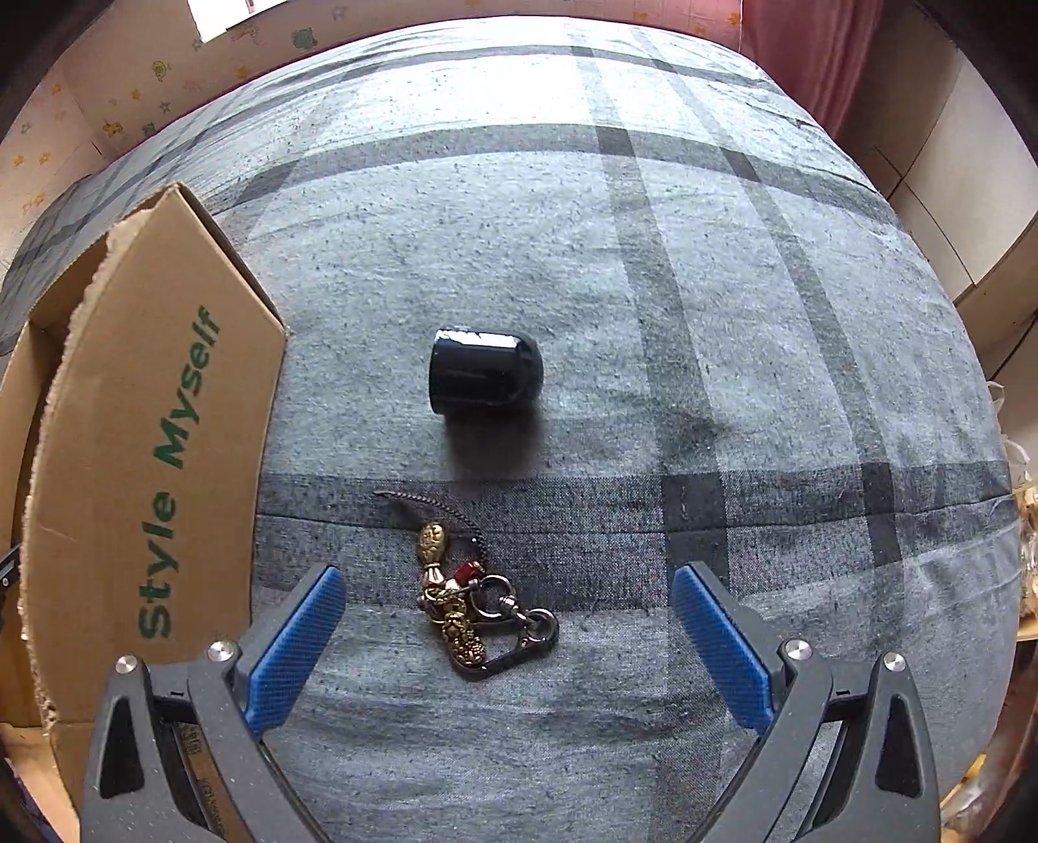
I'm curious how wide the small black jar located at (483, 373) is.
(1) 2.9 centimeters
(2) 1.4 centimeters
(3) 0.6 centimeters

1

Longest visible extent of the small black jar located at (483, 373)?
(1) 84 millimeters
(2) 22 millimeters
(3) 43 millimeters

3

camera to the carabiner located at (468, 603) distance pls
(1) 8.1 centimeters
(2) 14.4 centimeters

2

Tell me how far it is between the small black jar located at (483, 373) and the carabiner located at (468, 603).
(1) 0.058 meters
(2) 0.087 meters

2

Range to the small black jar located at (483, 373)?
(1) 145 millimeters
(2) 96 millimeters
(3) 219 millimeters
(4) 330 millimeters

1

